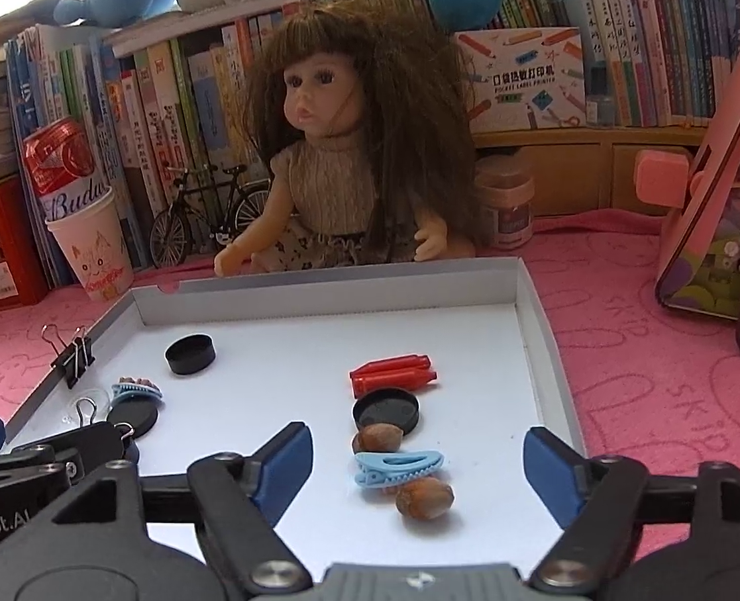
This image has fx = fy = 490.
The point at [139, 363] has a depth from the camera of 32.4 centimetres.
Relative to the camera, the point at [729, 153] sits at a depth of 22.0 centimetres.
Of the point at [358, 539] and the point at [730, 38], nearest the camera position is the point at [358, 539].
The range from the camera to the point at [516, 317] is 30.9 centimetres.
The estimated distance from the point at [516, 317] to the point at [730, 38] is 41.8 centimetres.
